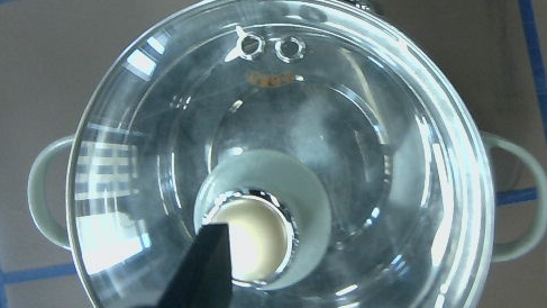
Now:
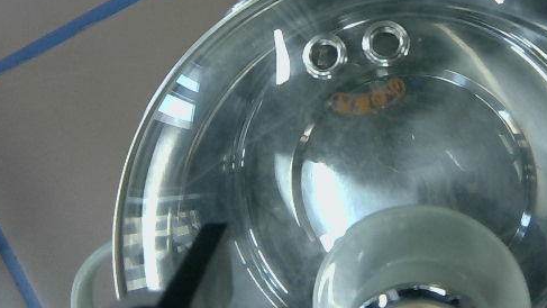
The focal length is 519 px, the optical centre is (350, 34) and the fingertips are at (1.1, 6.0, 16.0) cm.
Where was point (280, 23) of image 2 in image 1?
[231, 17]
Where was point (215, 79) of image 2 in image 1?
[178, 43]
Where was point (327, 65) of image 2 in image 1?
[250, 51]
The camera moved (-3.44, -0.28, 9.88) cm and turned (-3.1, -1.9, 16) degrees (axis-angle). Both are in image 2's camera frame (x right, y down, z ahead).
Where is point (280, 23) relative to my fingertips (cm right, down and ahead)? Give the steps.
Same point in image 1: (231, 17)
Lens distortion: small
Corrected for the turn = (231, 17) rotated by (3.1, 1.9, -16) degrees = (245, 20)
Disparity in x = 245 − 280 = -35 px
Pixels from centre = 245 − 350 = -105 px
Depth = (focal length × move right − pixels from centre × move ahead) / disparity = (519 × (-3.44) − (-105) × 9.88) / (-35) = (-1785.36 − (-1037.4)) / (-35) = -747.96 / (-35) = 21.4 cm
Right of the camera = (x − centre x) × depth / focal length = (280 − 350) × 21.4 / 519 = -2.9 cm
Down from the camera = (y − centre y) × depth / focal length = (23 − 34) × 21.4 / 519 = -0.5 cm
From the fingertips = (right, down, depth) − fingertips = (-2.9, -0.5, 21.4) − (1.1, 6.0, 16.0) = (-4.0, -6.5, 5.4) cm
Between the fingers? no
